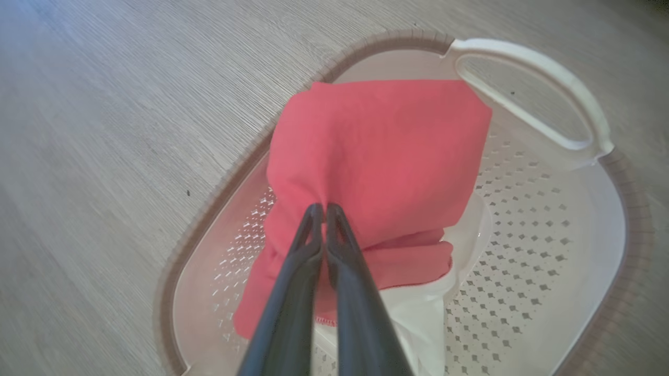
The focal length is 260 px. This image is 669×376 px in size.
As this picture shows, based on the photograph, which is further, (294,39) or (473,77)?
(294,39)

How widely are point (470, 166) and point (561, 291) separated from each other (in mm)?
122

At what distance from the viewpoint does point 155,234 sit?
1.128ft

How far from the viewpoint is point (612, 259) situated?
0.146 m

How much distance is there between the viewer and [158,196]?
350 mm

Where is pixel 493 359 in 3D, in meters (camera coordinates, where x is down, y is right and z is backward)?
(0.133, 0.120, -0.182)

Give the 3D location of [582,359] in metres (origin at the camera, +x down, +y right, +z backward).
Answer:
(0.103, 0.146, -0.137)

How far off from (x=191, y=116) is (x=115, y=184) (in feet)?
0.488

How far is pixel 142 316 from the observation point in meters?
0.332

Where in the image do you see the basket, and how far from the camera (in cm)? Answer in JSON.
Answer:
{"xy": [549, 271], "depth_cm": 18.8}

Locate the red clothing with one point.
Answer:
(381, 146)

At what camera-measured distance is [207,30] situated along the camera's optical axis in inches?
14.69

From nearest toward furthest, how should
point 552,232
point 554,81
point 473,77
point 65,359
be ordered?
point 554,81 → point 473,77 → point 552,232 → point 65,359

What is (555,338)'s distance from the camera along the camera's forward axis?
0.152m

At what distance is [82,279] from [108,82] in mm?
296

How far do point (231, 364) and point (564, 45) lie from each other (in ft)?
1.646

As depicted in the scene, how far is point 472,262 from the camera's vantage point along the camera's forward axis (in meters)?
0.276

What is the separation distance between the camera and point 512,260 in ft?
0.769

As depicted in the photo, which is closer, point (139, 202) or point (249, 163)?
point (249, 163)
